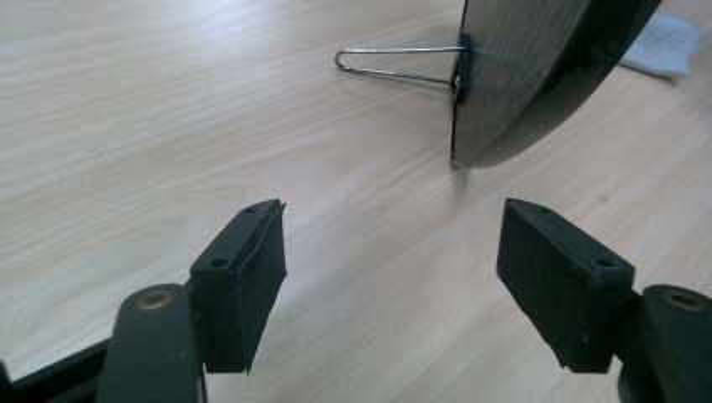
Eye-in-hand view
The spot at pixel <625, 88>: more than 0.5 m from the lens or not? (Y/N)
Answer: N
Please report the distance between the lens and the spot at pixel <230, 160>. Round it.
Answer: ~0.17 m
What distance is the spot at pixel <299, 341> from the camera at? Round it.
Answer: ~0.14 m
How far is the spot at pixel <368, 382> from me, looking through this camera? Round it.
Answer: ~0.14 m
